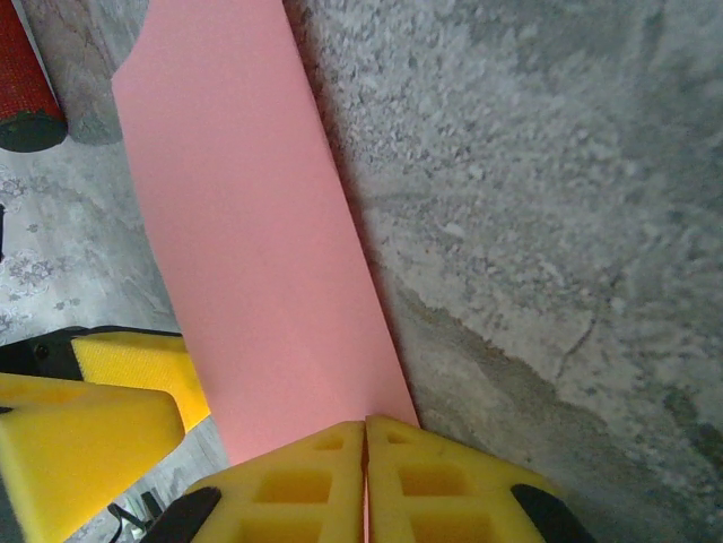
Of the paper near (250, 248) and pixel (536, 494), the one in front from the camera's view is pixel (536, 494).
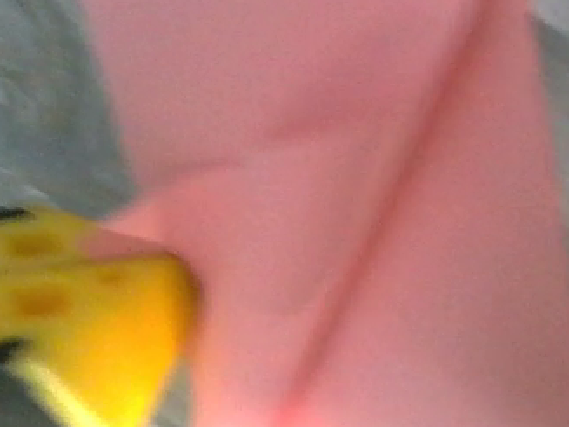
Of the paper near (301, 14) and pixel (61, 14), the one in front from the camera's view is the paper near (301, 14).
